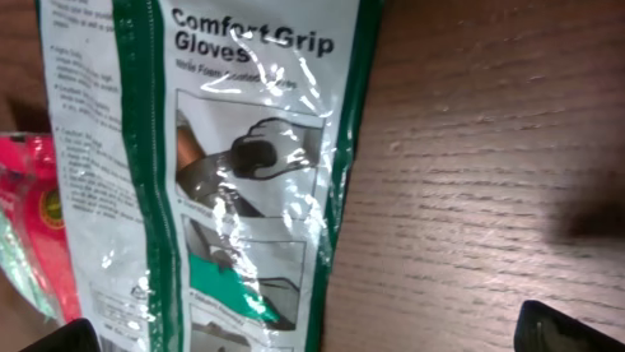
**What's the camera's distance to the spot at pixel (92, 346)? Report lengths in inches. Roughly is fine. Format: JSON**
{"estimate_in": 4}

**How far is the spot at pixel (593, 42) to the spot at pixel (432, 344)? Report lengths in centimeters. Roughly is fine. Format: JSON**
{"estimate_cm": 10}

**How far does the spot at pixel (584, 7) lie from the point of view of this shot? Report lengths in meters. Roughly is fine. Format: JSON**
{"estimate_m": 0.09}

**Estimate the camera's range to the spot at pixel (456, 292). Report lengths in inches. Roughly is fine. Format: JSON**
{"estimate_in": 5}

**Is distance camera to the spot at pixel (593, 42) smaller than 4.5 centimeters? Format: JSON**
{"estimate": false}

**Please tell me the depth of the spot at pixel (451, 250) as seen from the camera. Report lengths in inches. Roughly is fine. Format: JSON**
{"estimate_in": 5}

